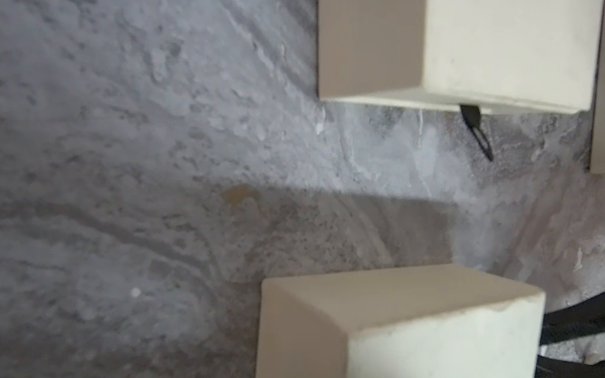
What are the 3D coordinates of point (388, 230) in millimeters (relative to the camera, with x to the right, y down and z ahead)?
(27, 13, 122)

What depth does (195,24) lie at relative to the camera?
3.47 inches

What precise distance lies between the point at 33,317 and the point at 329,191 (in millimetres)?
67

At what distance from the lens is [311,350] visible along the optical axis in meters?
0.08

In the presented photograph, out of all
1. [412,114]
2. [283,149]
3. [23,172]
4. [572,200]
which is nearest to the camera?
[23,172]

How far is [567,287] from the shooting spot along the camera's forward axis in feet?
0.65

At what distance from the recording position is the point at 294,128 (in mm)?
102

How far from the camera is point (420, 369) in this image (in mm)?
82

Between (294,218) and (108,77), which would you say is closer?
(108,77)

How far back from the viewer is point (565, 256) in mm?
192

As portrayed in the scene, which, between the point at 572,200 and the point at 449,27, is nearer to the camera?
the point at 449,27

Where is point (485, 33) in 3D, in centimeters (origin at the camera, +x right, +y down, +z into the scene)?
(3.9, -3.0, 8.3)

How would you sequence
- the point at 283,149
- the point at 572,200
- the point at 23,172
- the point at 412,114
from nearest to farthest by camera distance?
the point at 23,172
the point at 283,149
the point at 412,114
the point at 572,200

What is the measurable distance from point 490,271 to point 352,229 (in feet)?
0.26

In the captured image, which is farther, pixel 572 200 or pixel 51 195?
pixel 572 200

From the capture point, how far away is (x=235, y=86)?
3.68 inches

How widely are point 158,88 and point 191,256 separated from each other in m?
0.03

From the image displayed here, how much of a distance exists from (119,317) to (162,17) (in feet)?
0.18

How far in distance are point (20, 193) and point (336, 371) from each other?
63 mm

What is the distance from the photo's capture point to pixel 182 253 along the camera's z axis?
0.09 m

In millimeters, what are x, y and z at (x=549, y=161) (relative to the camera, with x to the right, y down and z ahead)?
(113, -12, 173)

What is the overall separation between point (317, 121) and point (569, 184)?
0.15m

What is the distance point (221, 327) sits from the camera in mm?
96
